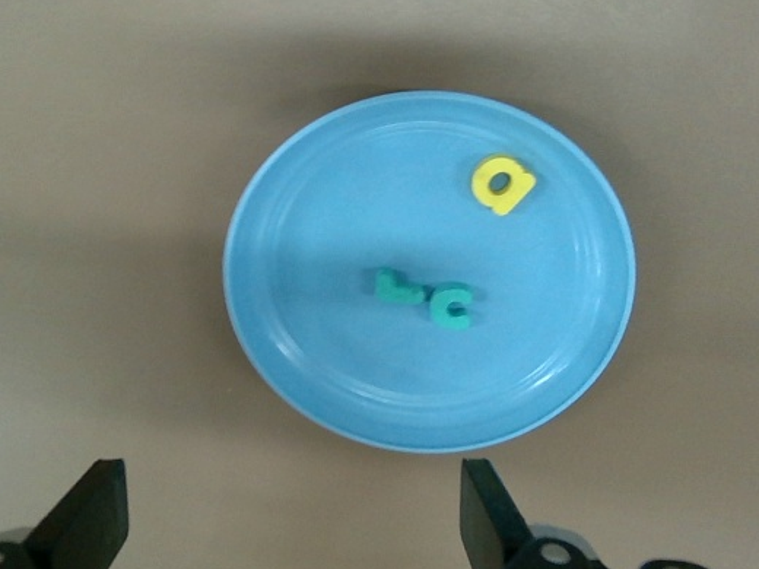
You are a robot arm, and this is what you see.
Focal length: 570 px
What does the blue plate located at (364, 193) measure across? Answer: approx. 19.4 centimetres
